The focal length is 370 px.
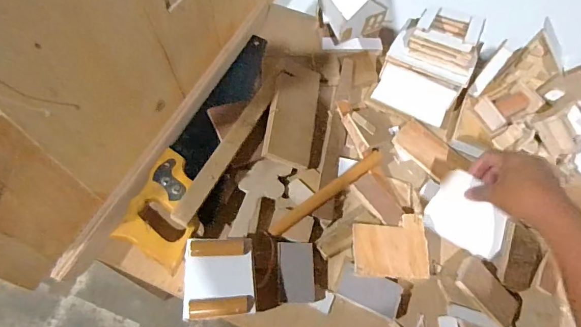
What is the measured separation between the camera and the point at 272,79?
58.2 cm

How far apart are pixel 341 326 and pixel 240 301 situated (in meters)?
0.140

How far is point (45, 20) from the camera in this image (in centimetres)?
34.0

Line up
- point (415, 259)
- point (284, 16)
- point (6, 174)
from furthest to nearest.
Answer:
point (284, 16), point (415, 259), point (6, 174)

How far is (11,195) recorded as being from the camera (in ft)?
1.236

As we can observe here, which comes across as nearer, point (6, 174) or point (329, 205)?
point (6, 174)

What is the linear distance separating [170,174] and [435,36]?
442 millimetres

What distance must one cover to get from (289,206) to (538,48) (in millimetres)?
431

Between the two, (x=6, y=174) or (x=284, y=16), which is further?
(x=284, y=16)

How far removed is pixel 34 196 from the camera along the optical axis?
0.402m

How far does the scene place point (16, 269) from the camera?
0.411 m

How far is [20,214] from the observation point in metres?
0.394

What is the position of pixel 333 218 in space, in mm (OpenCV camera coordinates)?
(60, 77, 523)

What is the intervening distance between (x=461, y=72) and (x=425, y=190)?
0.196m

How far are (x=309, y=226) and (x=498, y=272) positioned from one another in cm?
25.1

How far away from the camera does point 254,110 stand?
0.552 m

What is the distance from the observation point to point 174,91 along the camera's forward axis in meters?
0.546

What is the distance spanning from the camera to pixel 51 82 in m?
0.368

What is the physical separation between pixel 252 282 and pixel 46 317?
3.540 ft

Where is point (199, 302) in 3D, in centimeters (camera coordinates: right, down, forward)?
(-10.2, 15.5, 41.1)

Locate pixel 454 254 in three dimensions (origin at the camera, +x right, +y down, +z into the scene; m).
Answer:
(0.224, 0.125, 0.522)

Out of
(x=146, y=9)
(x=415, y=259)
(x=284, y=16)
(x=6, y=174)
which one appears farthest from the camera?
(x=284, y=16)

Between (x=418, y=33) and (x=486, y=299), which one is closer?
(x=486, y=299)
